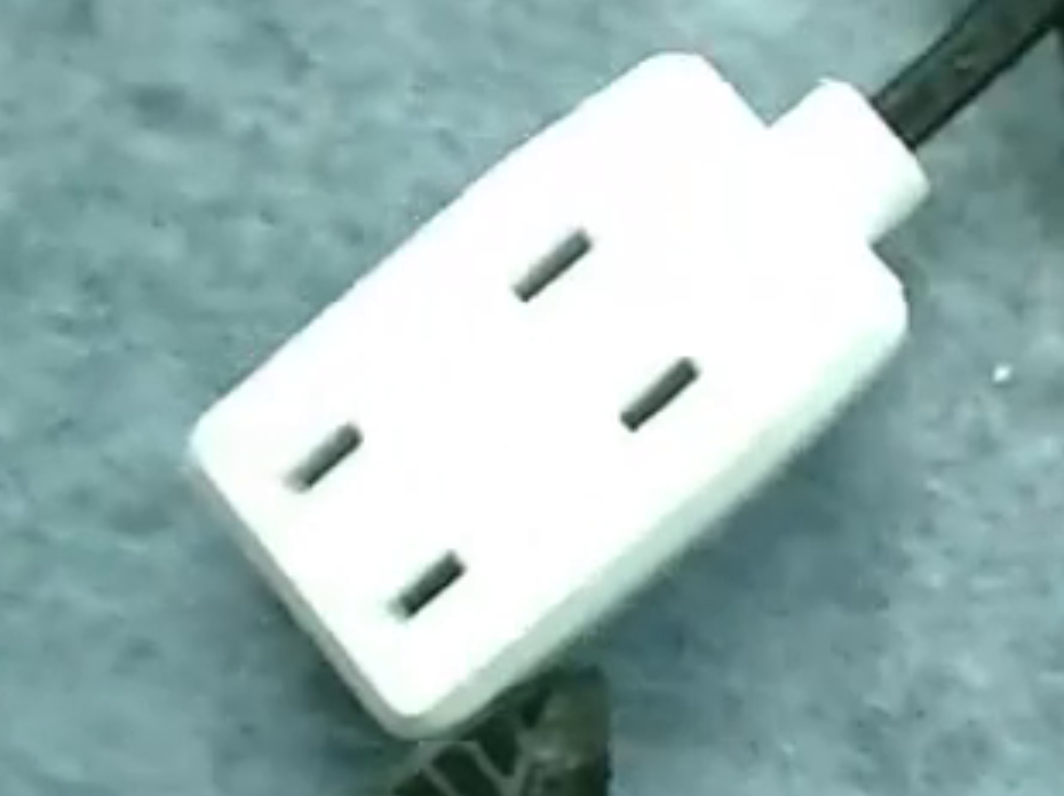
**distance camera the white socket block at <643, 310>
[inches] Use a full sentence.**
The white socket block at <643, 310> appears at a camera distance of 4.2 inches.

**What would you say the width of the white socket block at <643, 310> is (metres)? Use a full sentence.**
Measured across, the white socket block at <643, 310> comes to 0.029 metres.

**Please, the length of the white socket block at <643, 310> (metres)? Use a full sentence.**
The length of the white socket block at <643, 310> is about 0.054 metres.

